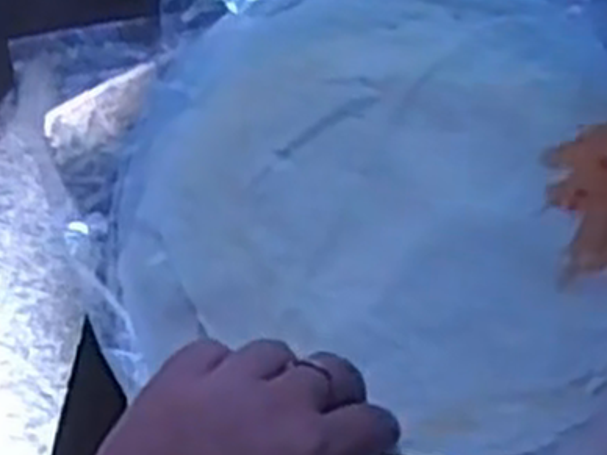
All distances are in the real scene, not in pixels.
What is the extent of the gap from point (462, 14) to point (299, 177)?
100mm

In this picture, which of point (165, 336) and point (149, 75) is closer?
point (165, 336)

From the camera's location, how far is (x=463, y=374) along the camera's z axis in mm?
467

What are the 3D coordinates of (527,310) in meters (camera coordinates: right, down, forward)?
(0.087, 0.032, 0.476)

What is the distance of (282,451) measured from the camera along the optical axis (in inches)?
15.05

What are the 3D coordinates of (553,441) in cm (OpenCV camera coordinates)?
(9.3, 8.0, 45.7)

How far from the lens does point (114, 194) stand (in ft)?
1.67

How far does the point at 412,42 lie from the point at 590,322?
140 mm

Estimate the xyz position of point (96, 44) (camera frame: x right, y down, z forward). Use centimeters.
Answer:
(-8.2, -7.3, 51.5)

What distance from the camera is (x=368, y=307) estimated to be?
0.48m

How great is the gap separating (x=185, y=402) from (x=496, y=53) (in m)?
0.21

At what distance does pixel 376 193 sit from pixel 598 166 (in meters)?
0.17

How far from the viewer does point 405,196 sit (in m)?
0.50

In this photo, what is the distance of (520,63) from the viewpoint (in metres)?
0.52

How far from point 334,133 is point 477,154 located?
5.9 centimetres

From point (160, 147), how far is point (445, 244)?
12.2 centimetres

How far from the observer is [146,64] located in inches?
21.02

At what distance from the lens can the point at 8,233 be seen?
0.66 meters

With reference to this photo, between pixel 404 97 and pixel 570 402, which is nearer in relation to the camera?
pixel 570 402

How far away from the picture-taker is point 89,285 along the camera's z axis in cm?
48.6
